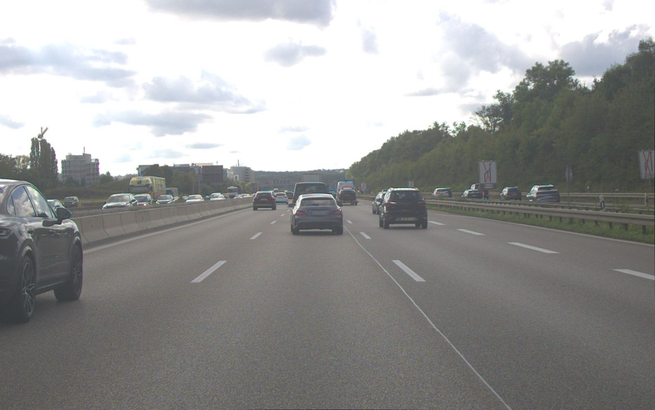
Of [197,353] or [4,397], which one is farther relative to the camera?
[197,353]

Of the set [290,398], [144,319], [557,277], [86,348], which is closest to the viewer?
[290,398]

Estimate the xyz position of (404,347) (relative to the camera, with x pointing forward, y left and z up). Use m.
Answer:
(11.06, -0.75, -1.38)

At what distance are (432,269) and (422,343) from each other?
32.4 ft

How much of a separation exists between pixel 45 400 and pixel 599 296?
9392 millimetres

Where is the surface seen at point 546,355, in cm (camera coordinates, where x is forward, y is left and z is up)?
(1040, -196, -137)

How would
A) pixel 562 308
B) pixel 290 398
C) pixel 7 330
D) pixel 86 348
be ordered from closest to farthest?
1. pixel 290 398
2. pixel 86 348
3. pixel 7 330
4. pixel 562 308

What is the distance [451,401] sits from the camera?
27.1 ft

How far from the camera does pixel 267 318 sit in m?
13.5

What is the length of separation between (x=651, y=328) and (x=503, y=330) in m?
1.56

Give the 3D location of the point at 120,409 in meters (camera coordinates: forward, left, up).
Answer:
(8.00, 1.40, -1.42)

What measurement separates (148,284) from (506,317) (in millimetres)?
6886

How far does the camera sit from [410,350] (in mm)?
10798

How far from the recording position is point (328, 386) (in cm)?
890

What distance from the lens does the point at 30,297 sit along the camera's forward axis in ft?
44.0

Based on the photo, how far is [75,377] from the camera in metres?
9.43

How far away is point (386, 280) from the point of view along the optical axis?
61.2 ft

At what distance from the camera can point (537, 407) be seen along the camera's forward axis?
8.02 metres

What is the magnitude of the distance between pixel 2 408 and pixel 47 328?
15.6 feet

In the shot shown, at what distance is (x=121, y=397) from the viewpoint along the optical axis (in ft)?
27.9

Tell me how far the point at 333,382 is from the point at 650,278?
10.6 metres

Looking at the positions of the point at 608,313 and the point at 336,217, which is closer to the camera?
the point at 608,313

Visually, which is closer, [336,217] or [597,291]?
[597,291]
